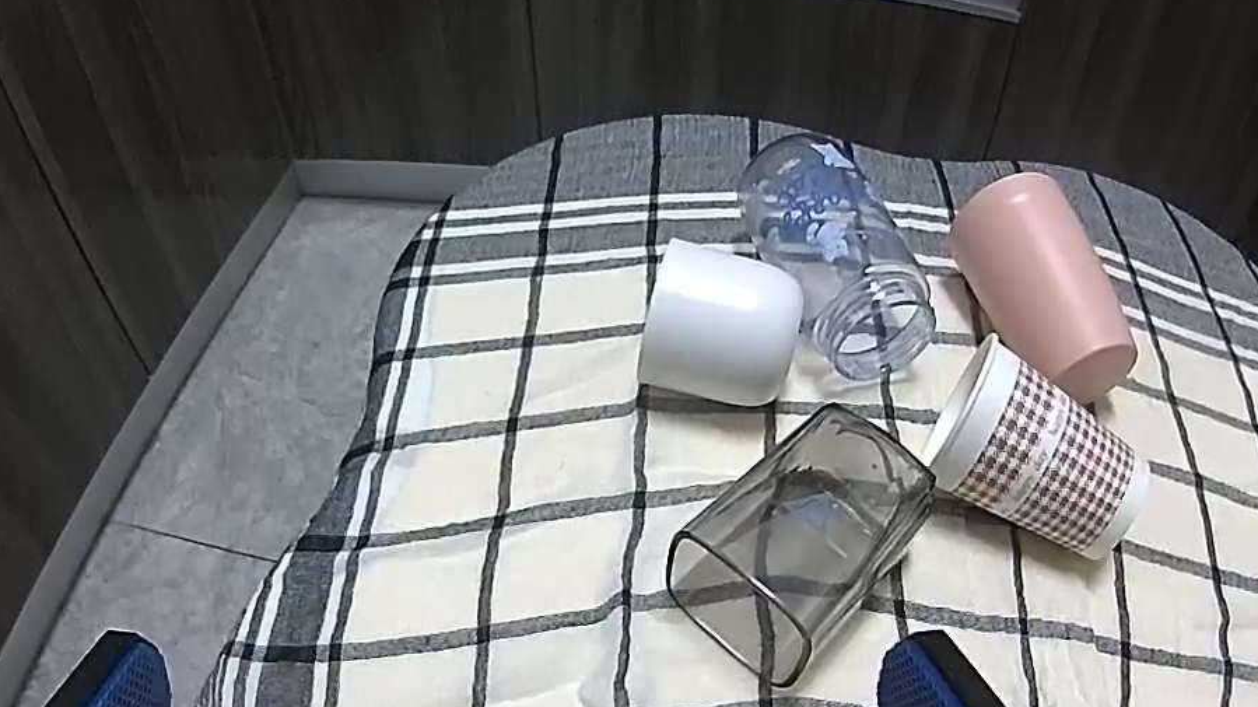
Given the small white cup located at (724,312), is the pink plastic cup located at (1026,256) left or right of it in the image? right
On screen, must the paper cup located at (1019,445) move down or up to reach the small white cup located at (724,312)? up
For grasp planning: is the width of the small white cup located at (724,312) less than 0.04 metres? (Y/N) N
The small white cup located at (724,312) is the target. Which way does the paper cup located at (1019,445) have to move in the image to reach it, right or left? left
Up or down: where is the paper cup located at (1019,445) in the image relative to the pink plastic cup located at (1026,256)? down
